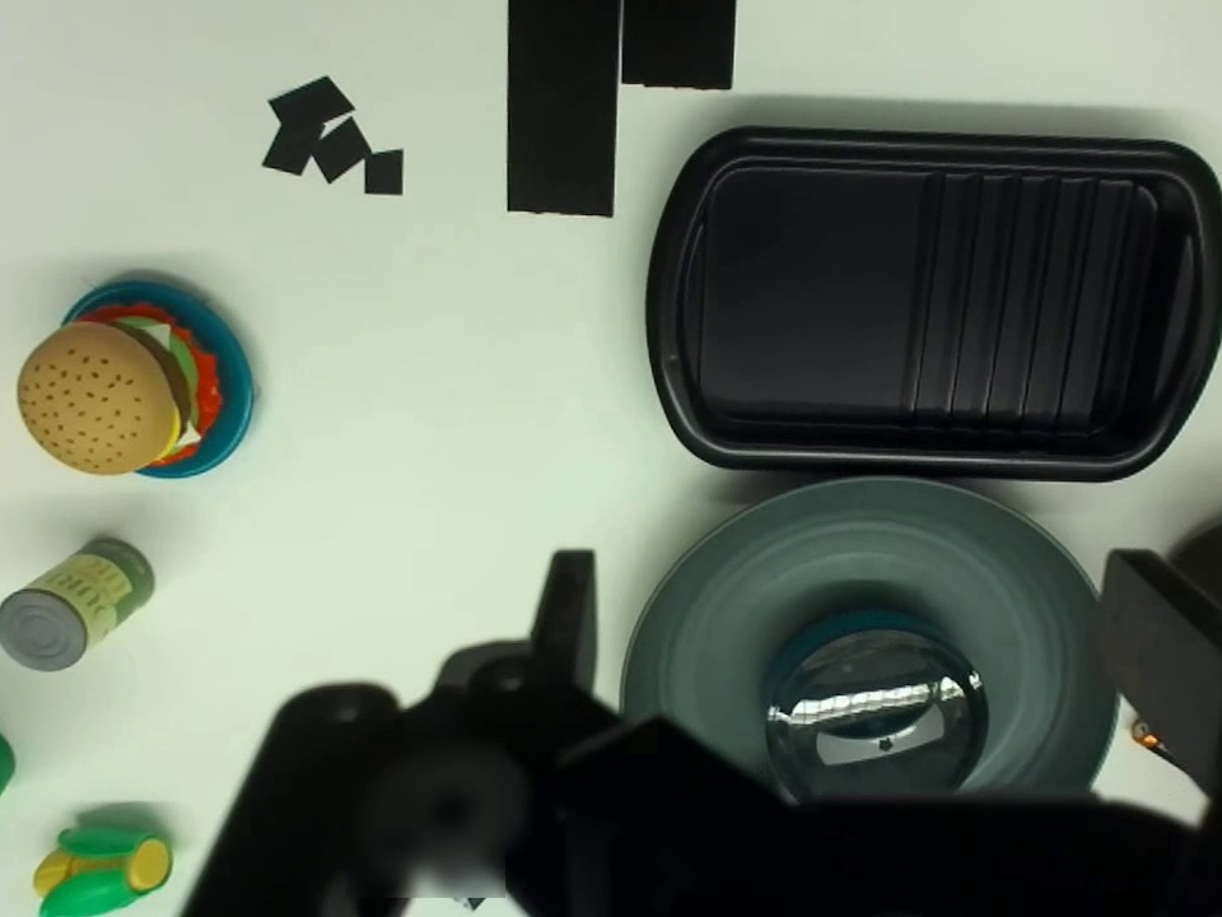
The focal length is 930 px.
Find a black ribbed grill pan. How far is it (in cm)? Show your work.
Location: (938, 306)
Endpoints: (931, 474), (944, 133)
Size in pixels = √((944 − 931)² + (474 − 133)²) = 341 px
Real size ≈ 15.4 cm
Depth = focal length × real size / size in pixels = 930 × 15.4 / 341 = 42.0 cm
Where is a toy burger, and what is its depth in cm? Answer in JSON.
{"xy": [105, 395], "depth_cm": 40.7}
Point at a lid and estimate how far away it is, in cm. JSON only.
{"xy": [875, 682], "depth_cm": 46.5}
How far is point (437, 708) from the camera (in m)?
0.117
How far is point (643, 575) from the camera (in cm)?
49.6
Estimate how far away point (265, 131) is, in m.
0.434
